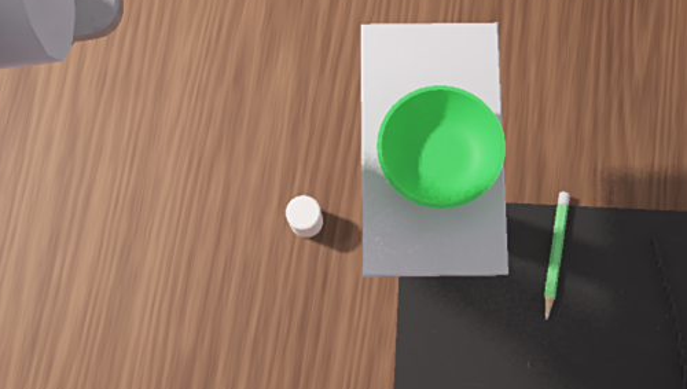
please estimate depth for the bowl at (440, 146)
679 millimetres
Are the camera and the spot at pixel (498, 112) separated by more than 1000 millimetres?
no
Please tell me the depth of the spot at pixel (492, 294) as seen from the camera.
846 millimetres
As seen in the photo, which lies farther from the camera: the pencil at (557, 250) or the spot at pixel (51, 40)?
the pencil at (557, 250)
distance camera the spot at pixel (679, 260)
846 millimetres
What's the distance from my viewpoint to the spot at pixel (514, 136)?
878 millimetres
Estimate how far the pencil at (557, 250) lies from the spot at pixel (96, 228) in the physical scene.
379 millimetres
